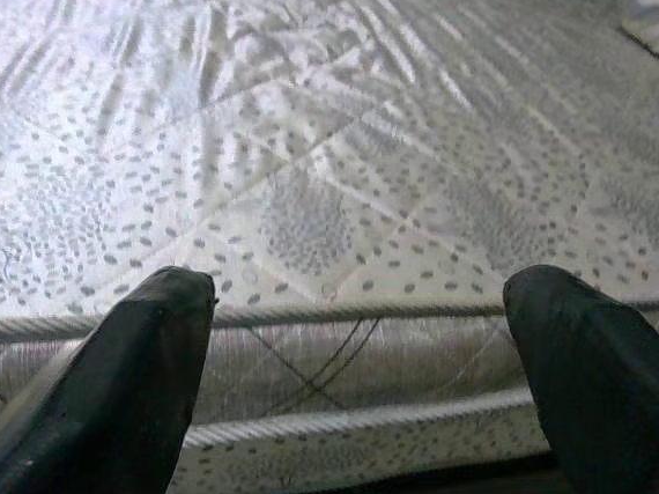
Between the spot at pixel (497, 48) and the spot at pixel (594, 191), the one closer to the camera is the spot at pixel (594, 191).
Depth-wise, the spot at pixel (200, 199) exceeds the spot at pixel (26, 285) by 6.8 cm.
In the real scene, the spot at pixel (509, 49) and the spot at pixel (497, 48) are separated by 1.8 cm, point to point.
The straight-line distance between the spot at pixel (422, 5) and the spot at pixel (200, 199) is 55.2 cm.
The distance of the spot at pixel (580, 190) from the spot at pixel (26, 285) is about 42.0 cm.
Along the camera's viewing axis, the spot at pixel (580, 190) is 41.1 cm out.
The spot at pixel (509, 49) lies at roughly 63.0 cm from the camera.
From the lens, the spot at pixel (422, 5) is about 70.0 cm away.
